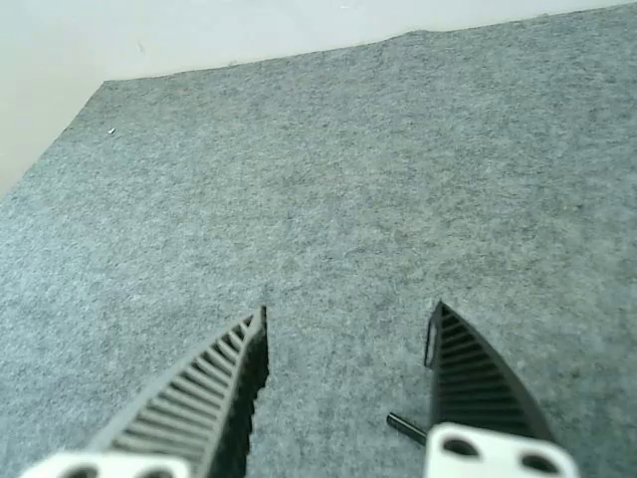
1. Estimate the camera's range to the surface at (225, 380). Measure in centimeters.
9.7 cm
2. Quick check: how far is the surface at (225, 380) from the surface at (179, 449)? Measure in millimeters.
20 mm
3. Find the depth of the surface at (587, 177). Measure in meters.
0.258 m
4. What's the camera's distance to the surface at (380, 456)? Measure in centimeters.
19.1 cm
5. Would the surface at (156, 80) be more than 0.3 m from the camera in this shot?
Yep
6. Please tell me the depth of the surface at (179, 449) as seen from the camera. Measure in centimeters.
7.9 cm
